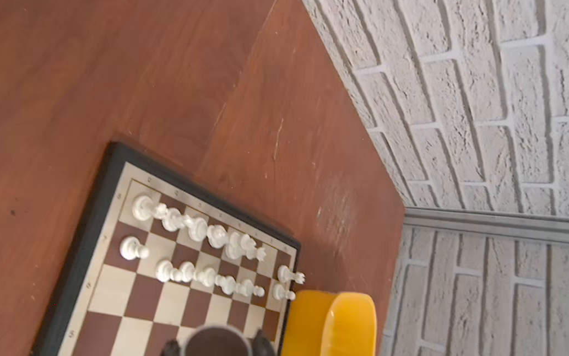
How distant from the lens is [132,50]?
0.947ft

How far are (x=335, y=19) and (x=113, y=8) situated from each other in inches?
13.86

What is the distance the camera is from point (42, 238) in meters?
0.236

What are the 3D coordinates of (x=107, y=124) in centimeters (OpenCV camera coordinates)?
(-14.1, -3.9, 27.2)

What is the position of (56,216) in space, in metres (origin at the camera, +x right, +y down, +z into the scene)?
(-0.163, 0.026, 0.243)

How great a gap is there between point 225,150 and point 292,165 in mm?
134

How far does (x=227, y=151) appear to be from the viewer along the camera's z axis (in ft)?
1.301

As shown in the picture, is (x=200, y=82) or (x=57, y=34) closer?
(x=57, y=34)

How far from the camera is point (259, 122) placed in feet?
1.452

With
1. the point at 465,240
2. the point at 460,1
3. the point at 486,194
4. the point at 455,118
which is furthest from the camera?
the point at 465,240

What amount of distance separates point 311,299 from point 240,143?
20.3cm

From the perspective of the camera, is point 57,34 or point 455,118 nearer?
point 57,34

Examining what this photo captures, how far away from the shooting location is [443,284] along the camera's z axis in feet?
2.786

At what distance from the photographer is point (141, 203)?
0.916 ft

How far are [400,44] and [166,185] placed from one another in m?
0.406

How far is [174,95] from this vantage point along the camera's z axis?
0.330m

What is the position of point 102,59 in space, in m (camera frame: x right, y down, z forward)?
(-0.143, -0.087, 0.266)

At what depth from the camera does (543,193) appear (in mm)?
754

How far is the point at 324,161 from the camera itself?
0.582 metres

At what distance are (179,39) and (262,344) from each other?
0.303 metres

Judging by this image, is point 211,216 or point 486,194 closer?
point 211,216

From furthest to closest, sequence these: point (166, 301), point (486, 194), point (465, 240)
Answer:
point (465, 240) → point (486, 194) → point (166, 301)

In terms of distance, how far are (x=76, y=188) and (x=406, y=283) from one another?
2.536 ft
